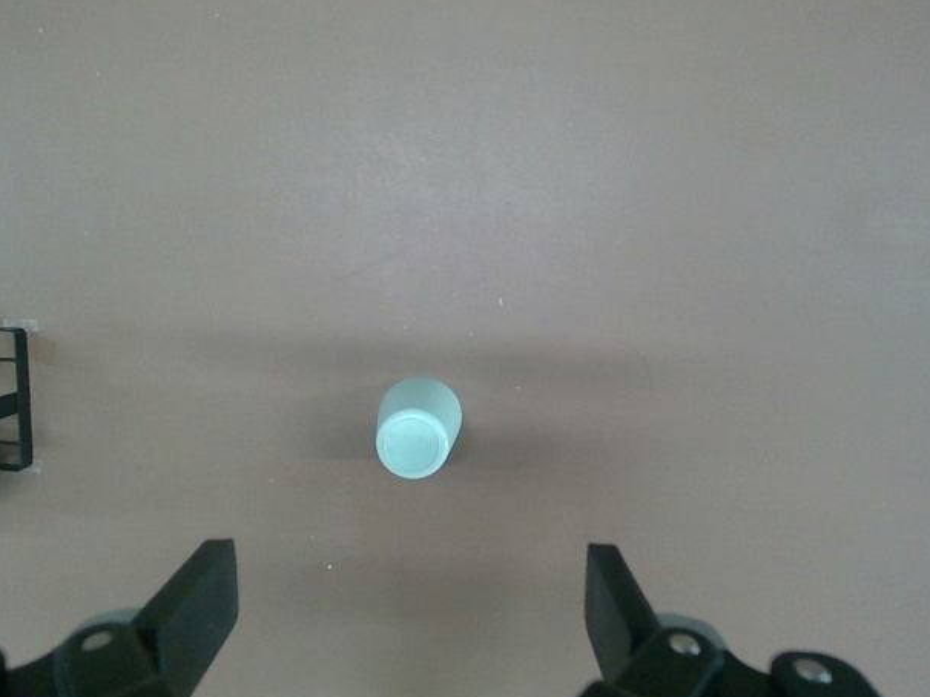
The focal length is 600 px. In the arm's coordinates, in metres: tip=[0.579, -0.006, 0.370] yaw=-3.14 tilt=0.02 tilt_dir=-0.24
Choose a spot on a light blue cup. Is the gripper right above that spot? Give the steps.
Light blue cup: at (419, 415)
Spot straight below the gripper: (447, 361)
Error right in the picture ≈ -0.019 m
Error up in the picture ≈ -0.030 m
Picture right, in the arm's axes = (cos(yaw), sin(yaw)) = (cos(-3.14), sin(-3.14)) = (-1.000, -0.002)
Picture up, in the arm's axes = (-sin(yaw), cos(yaw)) = (0.002, -1.000)
Move = error right * picture right + error up * picture up = -0.019 * (-1.000, -0.002) + (-0.030) * (0.002, -1.000) = (0.019, 0.030) m
Target = tip + move = (0.579, -0.006) + (0.019, 0.030) = (0.598, 0.024) m
Length of the move = sqrt(0.019^2 + 0.030^2) = 0.036 m
Lined up (within 0.02 m)? 0.036 >= 0.02, so no
